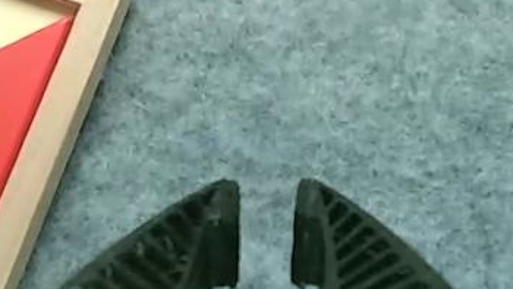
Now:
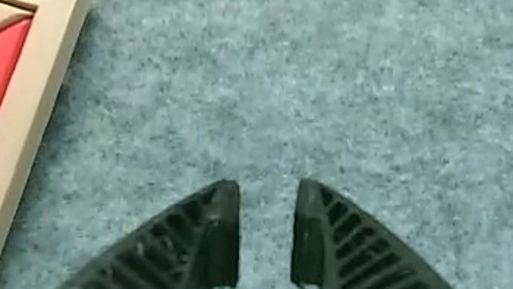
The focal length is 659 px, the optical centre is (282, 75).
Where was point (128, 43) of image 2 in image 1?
[164, 37]
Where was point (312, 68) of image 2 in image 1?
[348, 70]
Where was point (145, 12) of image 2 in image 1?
[183, 7]
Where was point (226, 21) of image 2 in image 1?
[263, 19]
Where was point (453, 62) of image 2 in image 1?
[490, 70]
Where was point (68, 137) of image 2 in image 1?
[102, 128]
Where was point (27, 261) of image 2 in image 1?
[57, 250]
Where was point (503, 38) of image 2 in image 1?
out of view
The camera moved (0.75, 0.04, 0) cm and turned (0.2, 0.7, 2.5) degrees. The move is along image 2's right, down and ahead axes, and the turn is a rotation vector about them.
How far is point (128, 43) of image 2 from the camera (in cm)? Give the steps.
Same point in image 1: (164, 37)
Lens distortion: small
Corrected for the turn = (164, 37) rotated by (-0.2, -0.7, -2.5) degrees = (154, 45)
Shift in x = 154 - 128 = 26 px
Pixels from centre = 154 - 282 = -128 px
Depth = (focal length × move right - pixels from centre × move ahead) / shift = (659 × 0.75 - (-128) × 0) / 26 = (494.25 - 0) / 26 = 494.25 / 26 = 19.0 cm
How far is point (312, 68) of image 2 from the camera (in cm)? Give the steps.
Same point in image 1: (348, 70)
Lens distortion: small
Corrected for the turn = (348, 70) rotated by (-0.2, -0.7, -2.5) degrees = (340, 70)
Shift in x = 340 - 312 = 28 px
Pixels from centre = 340 - 282 = 58 px
Depth = (focal length × move right - pixels from centre × move ahead) / shift = (659 × 0.75 - 58 × 0) / 28 = (494.25 - 0) / 28 = 494.25 / 28 = 17.7 cm
